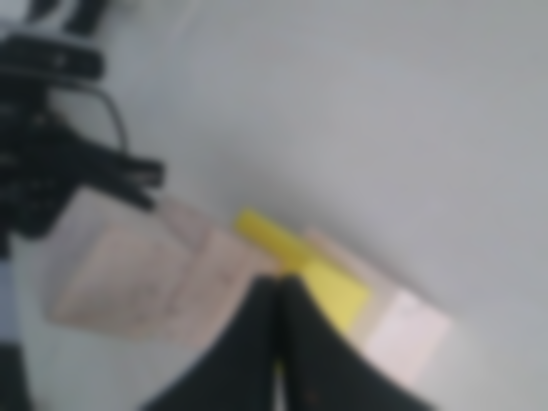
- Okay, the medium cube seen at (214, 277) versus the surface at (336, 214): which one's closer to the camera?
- The medium cube seen at (214, 277).
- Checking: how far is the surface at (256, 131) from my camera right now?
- About 49.5 centimeters.
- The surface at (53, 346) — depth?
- About 58.0 centimeters.
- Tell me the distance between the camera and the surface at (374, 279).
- About 23.1 centimeters.
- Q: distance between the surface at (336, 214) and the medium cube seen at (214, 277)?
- About 21.0 centimeters.
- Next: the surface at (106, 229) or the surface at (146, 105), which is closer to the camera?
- The surface at (106, 229).
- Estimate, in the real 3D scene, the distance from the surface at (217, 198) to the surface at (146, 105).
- About 31.0 centimeters.
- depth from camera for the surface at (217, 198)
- About 49.1 centimeters.
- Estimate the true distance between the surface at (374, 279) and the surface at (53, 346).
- About 52.3 centimeters.
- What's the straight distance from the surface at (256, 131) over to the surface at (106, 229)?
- About 36.3 centimeters.
